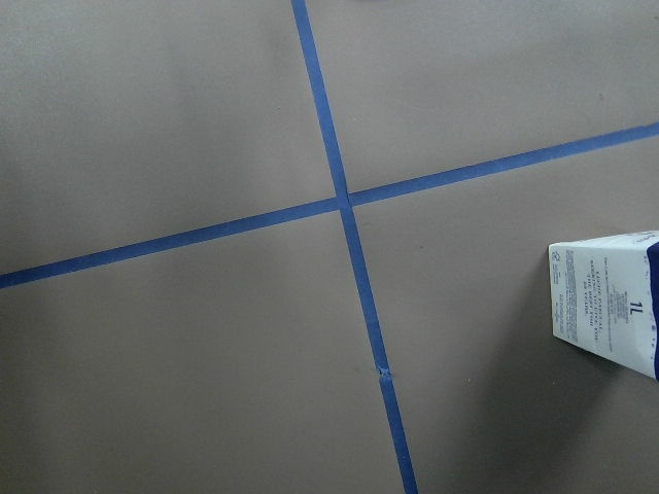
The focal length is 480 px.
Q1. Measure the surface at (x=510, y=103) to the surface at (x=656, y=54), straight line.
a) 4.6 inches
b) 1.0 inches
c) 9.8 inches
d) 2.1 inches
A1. a

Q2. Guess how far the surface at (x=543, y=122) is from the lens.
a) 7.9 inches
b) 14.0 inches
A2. b

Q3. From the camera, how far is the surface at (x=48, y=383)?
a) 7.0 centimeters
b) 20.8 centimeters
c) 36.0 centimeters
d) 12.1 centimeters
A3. c

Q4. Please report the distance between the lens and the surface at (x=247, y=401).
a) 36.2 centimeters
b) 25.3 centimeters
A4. a

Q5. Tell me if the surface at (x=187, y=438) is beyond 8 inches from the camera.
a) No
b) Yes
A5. b

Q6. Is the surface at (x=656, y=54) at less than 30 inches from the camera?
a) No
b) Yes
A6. b

